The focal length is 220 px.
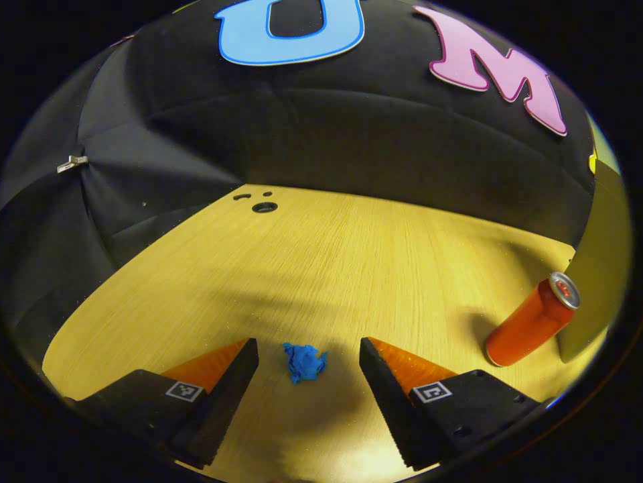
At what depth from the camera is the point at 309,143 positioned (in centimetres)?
40.0

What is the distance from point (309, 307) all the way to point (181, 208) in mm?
528

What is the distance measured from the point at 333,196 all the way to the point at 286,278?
295 mm

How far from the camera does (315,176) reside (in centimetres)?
46.9

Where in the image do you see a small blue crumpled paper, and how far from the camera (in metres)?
[305, 363], 0.155 metres

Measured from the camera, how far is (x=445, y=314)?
0.214 m

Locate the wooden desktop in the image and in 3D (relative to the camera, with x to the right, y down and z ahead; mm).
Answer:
(343, 267), at (30, 40, 286)

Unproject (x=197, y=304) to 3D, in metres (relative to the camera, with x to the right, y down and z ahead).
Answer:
(-0.146, 0.084, 0.216)

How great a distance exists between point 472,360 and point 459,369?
23 mm

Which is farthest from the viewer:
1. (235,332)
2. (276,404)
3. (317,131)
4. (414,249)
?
(317,131)

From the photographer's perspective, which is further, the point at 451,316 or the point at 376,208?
the point at 376,208

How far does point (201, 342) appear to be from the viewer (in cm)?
17.3

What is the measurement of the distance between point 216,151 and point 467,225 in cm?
62.8

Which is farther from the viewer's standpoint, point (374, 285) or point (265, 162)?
point (265, 162)

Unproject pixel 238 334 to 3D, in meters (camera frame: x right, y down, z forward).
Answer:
(-0.082, 0.106, 0.189)

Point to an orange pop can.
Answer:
[532,321]

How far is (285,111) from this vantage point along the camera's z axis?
351 mm

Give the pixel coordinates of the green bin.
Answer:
[599,254]

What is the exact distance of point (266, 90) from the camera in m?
0.316

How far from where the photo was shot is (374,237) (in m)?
0.355

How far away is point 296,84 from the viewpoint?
301mm
